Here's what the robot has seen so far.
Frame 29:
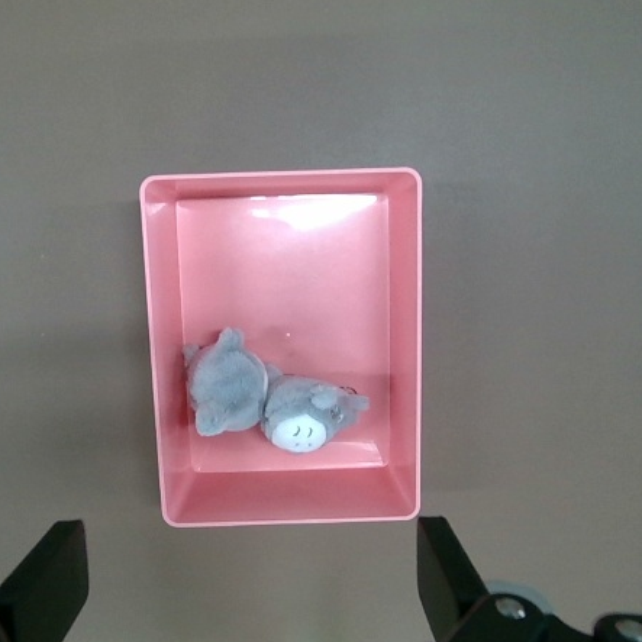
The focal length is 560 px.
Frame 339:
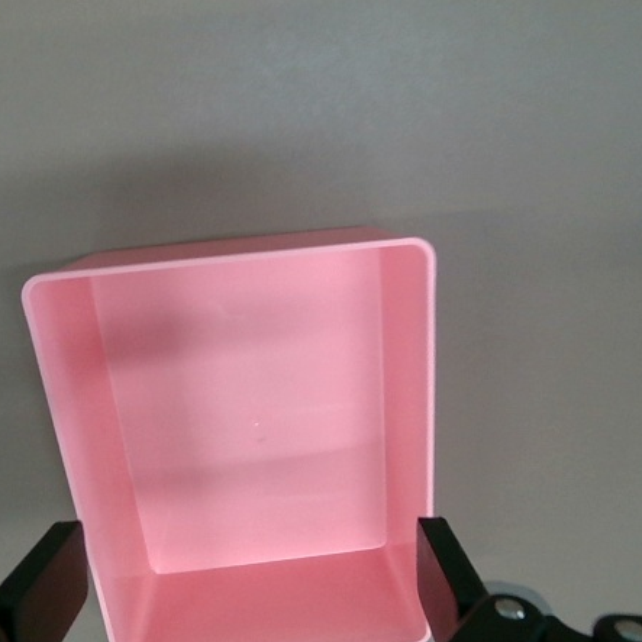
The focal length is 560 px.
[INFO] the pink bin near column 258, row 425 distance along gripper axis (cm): 29.9
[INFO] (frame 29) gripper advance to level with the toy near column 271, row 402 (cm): 38.0
